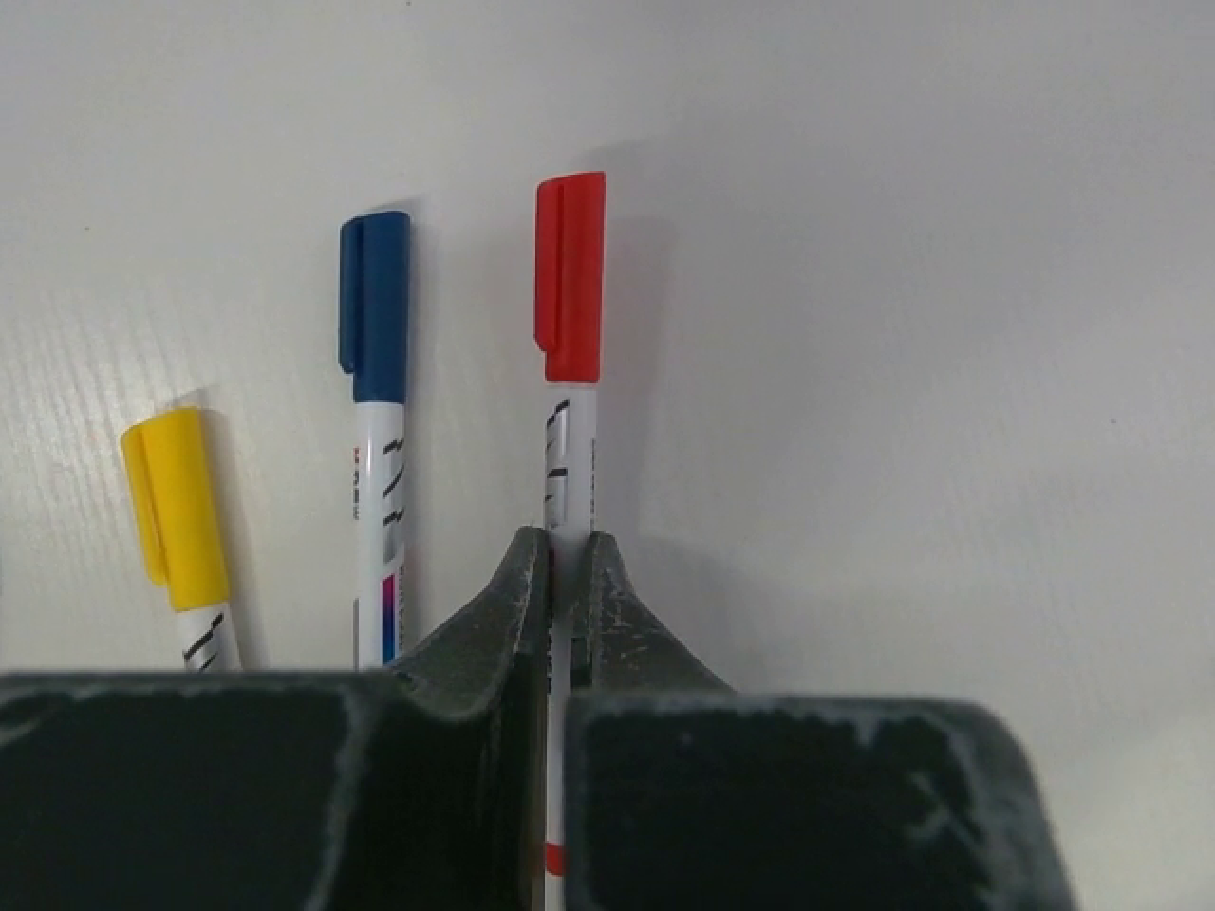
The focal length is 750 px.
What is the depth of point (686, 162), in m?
0.17
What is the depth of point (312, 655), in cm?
15.8
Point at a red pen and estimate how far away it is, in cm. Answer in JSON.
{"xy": [566, 200], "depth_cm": 14.2}
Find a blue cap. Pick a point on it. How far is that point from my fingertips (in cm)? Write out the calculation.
Where the fingertips would meet: pixel (611, 554), depth ~ 14.9 cm
Blue cap: pixel (373, 298), depth ~ 15.5 cm
Forward = object depth - fingertip depth = 15.5 - 14.9 = 0.6 cm
Right of the fingertips ~ -5.0 cm
Down from the fingertips ~ -5.3 cm
Distance = sqrt(forward**2 + right**2 + down**2) = sqrt(0.6**2 + (-5.0)**2 + (-5.3)**2) = 7.3 cm
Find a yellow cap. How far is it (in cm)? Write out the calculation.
Pixel: (162, 446)
Edges: (159, 417), (190, 608)
Span in the image = sqrt((190 - 159)**2 + (608 - 417)**2) = 193 px
Physical span ~ 3.9 cm
Depth = focal length * physical span / span in the image = 750 * 3.9 / 193 = 15.2 cm
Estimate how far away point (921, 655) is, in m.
0.17
